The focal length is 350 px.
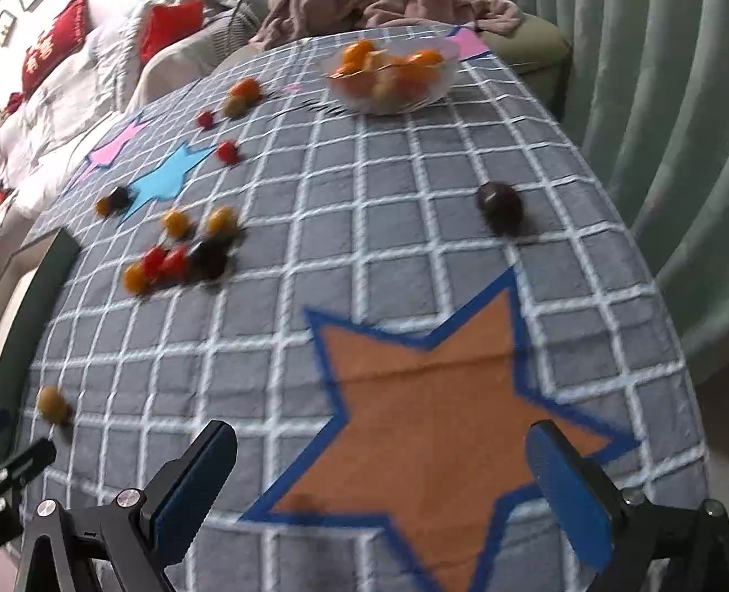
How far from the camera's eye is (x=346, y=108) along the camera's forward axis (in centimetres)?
28.8

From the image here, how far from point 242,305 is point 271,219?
0.06 m

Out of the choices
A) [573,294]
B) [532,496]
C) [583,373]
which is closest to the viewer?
[532,496]

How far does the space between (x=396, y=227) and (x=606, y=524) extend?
0.552 feet

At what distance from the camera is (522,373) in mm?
129

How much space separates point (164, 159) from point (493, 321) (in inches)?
15.04

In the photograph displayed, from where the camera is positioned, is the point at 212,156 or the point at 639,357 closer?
the point at 639,357

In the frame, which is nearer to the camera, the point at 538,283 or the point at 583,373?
the point at 583,373

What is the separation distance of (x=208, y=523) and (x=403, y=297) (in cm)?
13.9

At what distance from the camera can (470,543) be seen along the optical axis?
97mm

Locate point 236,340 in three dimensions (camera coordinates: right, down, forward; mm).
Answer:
(-66, 22, 166)

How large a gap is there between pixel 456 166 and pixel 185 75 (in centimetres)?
99.0

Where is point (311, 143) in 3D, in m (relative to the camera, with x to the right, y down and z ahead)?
(-0.044, -0.125, 0.259)

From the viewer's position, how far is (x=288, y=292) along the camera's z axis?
17.7cm

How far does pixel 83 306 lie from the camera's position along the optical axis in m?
0.21

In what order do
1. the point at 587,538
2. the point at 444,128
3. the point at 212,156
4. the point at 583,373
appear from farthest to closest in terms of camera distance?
the point at 212,156, the point at 444,128, the point at 583,373, the point at 587,538

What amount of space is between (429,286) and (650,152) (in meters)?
0.66

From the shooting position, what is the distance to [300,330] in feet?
0.53

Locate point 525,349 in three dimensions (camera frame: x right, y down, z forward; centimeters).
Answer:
(6.9, 2.2, 13.5)

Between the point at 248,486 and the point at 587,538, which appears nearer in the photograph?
the point at 587,538

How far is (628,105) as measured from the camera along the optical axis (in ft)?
1.58

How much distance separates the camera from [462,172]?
20.7cm

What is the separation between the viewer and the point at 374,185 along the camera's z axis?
0.21m
